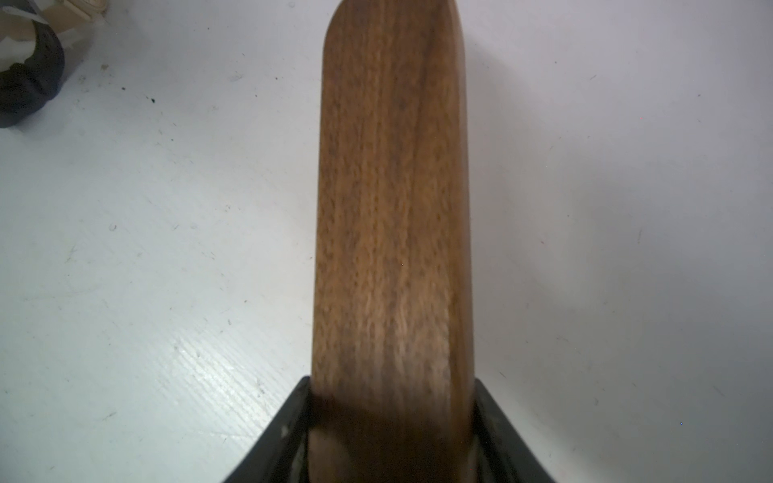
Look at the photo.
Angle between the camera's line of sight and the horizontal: 82°
